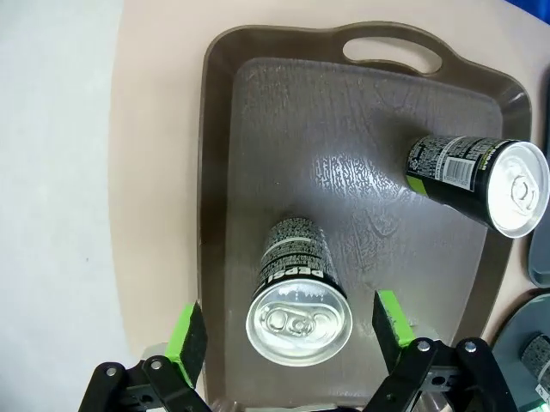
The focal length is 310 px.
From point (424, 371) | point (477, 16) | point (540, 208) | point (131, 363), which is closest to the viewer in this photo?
point (424, 371)

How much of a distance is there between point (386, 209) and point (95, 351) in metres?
0.352

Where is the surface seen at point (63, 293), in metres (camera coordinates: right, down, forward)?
(-0.234, 0.092, 0.280)

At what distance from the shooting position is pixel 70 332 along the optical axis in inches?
11.59

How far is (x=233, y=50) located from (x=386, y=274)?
0.742 feet

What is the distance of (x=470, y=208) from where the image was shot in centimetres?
14.8

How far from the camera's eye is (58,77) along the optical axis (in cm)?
22.3

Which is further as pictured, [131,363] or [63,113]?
[131,363]

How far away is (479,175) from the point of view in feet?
0.439

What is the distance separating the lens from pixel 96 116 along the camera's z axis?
0.763 ft

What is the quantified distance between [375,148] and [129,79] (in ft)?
0.695

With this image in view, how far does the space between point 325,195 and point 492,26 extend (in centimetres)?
23.8

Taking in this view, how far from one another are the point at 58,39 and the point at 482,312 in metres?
0.502

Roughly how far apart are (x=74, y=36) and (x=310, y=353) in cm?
31.8

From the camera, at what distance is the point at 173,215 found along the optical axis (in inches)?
10.01

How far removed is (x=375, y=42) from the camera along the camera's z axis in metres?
0.213

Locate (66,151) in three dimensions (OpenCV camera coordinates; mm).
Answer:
(-194, -55, 240)

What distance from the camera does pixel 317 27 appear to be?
0.707 feet

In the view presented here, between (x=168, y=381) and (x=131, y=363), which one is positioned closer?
(x=168, y=381)

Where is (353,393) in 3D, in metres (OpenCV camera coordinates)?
(0.089, 0.208, 0.304)

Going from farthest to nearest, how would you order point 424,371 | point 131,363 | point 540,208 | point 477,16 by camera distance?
1. point 131,363
2. point 477,16
3. point 540,208
4. point 424,371

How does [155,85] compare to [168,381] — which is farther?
[155,85]

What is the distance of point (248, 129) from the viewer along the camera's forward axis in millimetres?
234
